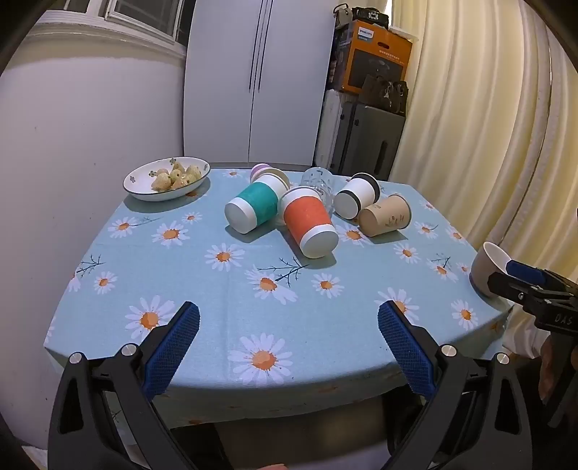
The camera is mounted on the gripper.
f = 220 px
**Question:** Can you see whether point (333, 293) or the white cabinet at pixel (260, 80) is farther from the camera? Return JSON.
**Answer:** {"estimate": "white cabinet at pixel (260, 80)"}

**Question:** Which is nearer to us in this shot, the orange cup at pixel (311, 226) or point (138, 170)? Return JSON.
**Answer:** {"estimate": "orange cup at pixel (311, 226)"}

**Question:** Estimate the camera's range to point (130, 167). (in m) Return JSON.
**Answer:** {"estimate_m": 0.762}

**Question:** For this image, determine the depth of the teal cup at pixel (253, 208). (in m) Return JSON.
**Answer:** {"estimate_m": 0.315}

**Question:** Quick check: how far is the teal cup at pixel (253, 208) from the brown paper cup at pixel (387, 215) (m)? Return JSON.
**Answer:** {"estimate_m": 0.222}

